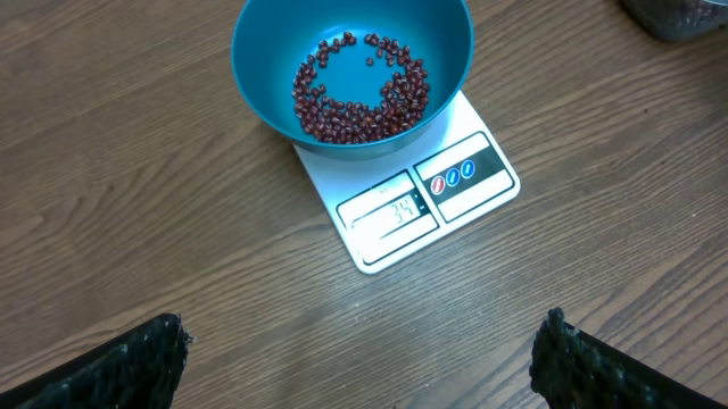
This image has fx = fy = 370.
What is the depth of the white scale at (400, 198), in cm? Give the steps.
Physical span ≈ 15.1 cm
Opposite edges: (329, 213), (488, 129)
Span in the image = √((488 − 329)² + (213 − 129)²) = 180 px
Distance from the camera = focal length × physical span / span in the image = 370 × 15.1 / 180 = 31.0 cm
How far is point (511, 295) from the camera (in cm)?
29.3
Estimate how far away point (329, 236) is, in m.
0.32
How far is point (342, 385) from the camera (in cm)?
28.4
